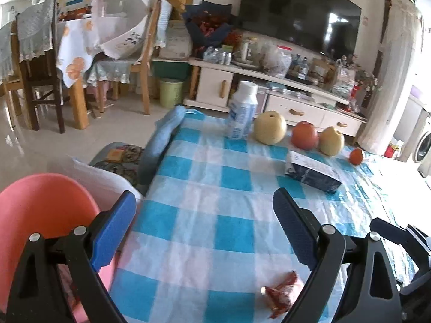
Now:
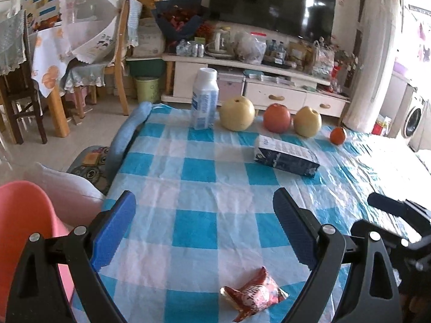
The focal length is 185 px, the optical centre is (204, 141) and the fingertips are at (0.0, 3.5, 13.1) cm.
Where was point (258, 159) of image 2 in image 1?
[289, 173]
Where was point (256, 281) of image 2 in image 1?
[289, 282]
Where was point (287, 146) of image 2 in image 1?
[315, 163]
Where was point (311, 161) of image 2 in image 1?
[335, 179]
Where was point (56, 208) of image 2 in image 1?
[96, 203]
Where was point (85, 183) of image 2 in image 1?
[121, 182]
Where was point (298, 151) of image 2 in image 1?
[324, 169]
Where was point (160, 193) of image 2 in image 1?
[201, 198]
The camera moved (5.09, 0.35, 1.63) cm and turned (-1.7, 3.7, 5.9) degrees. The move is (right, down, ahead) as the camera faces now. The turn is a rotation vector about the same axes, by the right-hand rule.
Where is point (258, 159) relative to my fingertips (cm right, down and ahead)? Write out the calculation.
Same point in image 1: (289, 173)
Lens distortion: too large to triangulate
Depth: about 32.9 cm
Right of the camera: about 10.1 cm
Down from the camera: about 3.3 cm
Offset = (right, down, depth) - fingertips = (10.1, 3.3, 32.9) - (0.0, 3.5, 13.1) = (10.1, -0.2, 19.8) cm
Between the fingers? no
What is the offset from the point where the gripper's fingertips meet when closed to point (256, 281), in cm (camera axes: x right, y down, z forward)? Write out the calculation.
Same point in image 1: (289, 282)
Lens distortion: too large to triangulate
Depth: about 14.2 cm
Right of the camera: about 5.4 cm
Down from the camera: about 14.3 cm
Offset = (right, down, depth) - fingertips = (5.4, 14.3, 14.2) - (0.0, 3.5, 13.1) = (5.4, 10.8, 1.1) cm
Between the fingers? no
